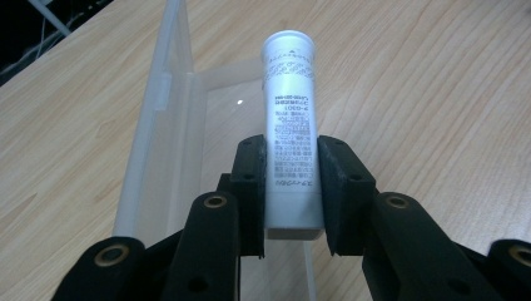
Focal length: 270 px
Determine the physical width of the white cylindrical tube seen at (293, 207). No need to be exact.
2 centimeters.

